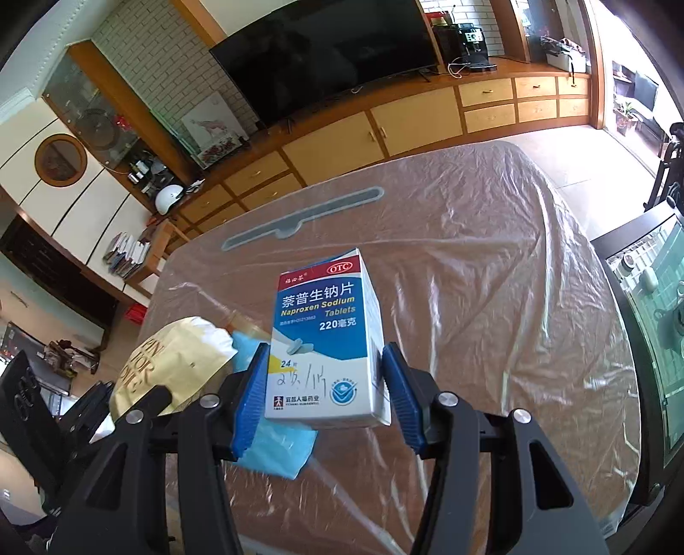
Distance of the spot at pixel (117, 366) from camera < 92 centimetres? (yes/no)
no

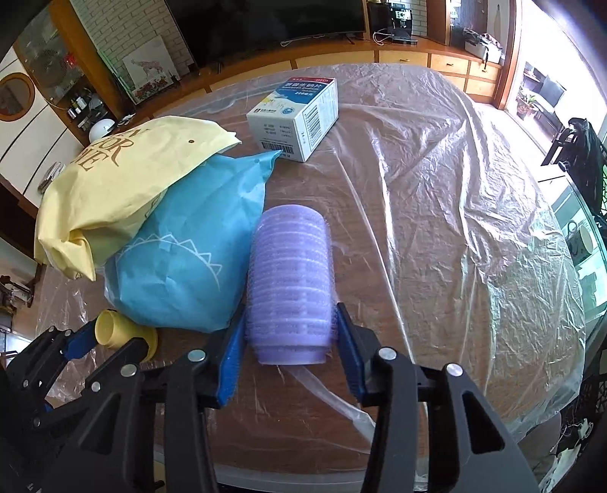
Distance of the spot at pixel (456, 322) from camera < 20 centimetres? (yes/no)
yes

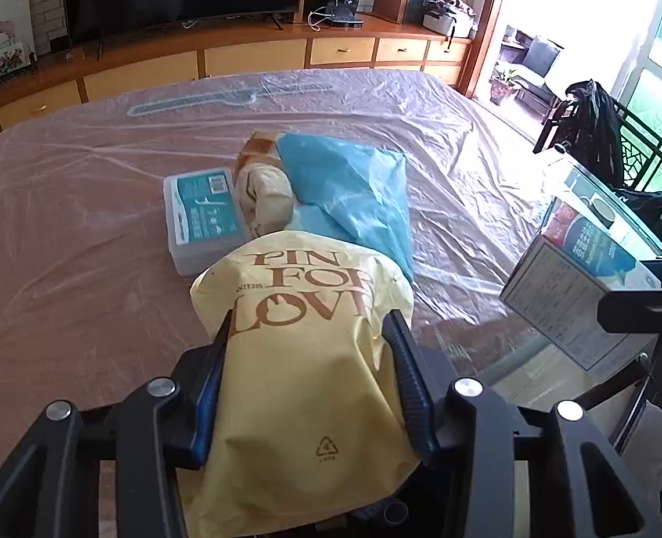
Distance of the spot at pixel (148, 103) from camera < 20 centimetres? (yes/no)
no

